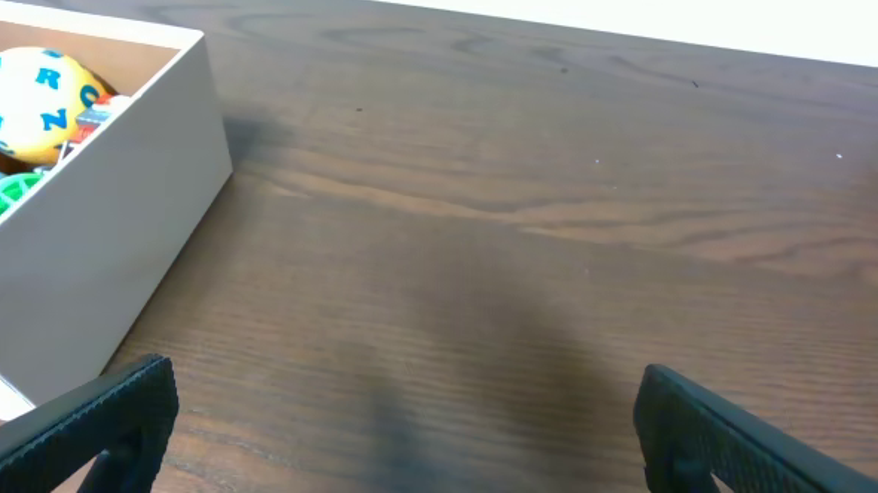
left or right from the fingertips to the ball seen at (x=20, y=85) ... Left
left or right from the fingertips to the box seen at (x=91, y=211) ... Left
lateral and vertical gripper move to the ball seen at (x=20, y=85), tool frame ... Left: 200 millimetres, up: 33 millimetres
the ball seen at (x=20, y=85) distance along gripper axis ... 185 millimetres
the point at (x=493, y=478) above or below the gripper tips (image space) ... Below
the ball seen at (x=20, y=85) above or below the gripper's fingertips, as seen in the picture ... Above
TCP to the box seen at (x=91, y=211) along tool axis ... 114 millimetres
